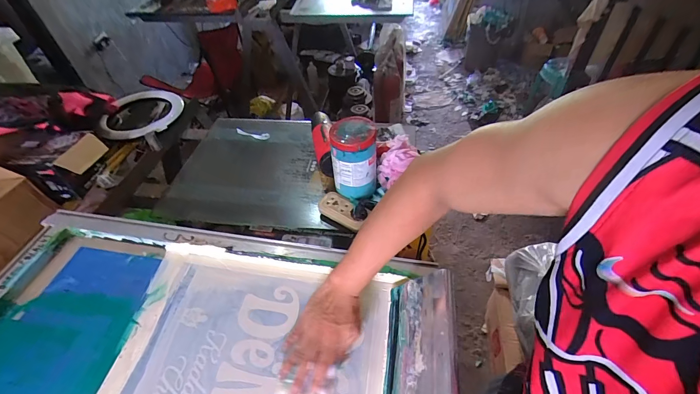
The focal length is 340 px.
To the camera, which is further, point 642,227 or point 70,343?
point 70,343

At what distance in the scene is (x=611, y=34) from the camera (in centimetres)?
206.4

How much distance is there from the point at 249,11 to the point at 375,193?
1542 mm

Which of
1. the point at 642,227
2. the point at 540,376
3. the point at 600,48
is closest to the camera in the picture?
the point at 642,227

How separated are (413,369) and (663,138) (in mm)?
395

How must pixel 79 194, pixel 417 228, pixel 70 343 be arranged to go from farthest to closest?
1. pixel 79 194
2. pixel 70 343
3. pixel 417 228

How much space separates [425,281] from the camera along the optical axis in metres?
0.544

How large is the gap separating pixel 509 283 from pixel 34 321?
1.242 meters

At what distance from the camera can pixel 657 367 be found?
0.708 ft

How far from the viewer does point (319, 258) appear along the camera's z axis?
62.7 cm

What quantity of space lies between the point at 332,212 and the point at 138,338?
405mm

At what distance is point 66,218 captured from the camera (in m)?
0.674

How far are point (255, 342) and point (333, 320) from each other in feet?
0.442

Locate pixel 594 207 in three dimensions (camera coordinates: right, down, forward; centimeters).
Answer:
(16.5, 0.7, 22.9)

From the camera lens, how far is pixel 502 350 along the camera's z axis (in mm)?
1249

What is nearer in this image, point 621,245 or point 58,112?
point 621,245

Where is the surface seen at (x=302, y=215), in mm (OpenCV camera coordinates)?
(-113, 43, 801)

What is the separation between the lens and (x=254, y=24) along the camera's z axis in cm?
183.9

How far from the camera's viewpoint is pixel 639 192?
0.667 feet

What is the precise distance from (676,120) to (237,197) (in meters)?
0.764

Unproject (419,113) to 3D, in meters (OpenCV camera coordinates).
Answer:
(0.545, -0.658, 2.675)

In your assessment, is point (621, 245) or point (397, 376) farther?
point (397, 376)

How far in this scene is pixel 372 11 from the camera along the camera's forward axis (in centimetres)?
175.3
